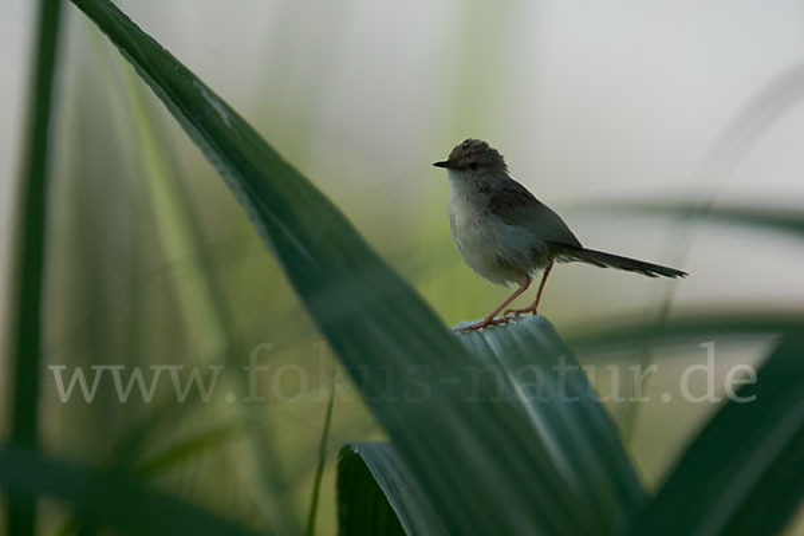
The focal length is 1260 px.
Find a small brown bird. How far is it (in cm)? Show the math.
Location: (513, 228)
Edges: (433, 164), (682, 276)
Span in pixels = sqrt((682 - 433)^2 + (276 - 164)^2) = 273 px
Real span ≈ 10.3 cm
Distance = focal length * real span / span in pixels = 1260 * 10.3 / 273 = 47.5 cm
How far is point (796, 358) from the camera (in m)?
0.249
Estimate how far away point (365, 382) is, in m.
0.259
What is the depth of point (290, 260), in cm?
26.6
